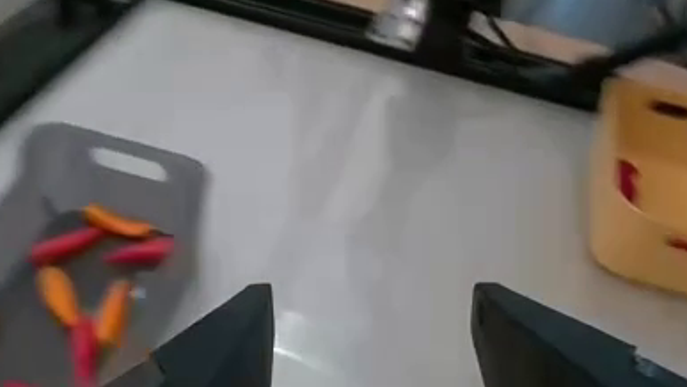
- Sliding the red pepper located at (x=73, y=242) straight sideways out of the frame, which way is the longer trip, right or left?
- Right
- In a list sorted by increasing x-coordinate, would an object exactly at the image centre come after or before the pale yellow plastic bin located at (x=680, y=236)?
- Before
- After giving the photo a quarter turn to the right, is the gripper below or above the red pepper located at (x=73, y=242)?
- Below
- Which side of the pale yellow plastic bin located at (x=680, y=236) would you tap to send it toward the middle of the picture, left or right?
- Right
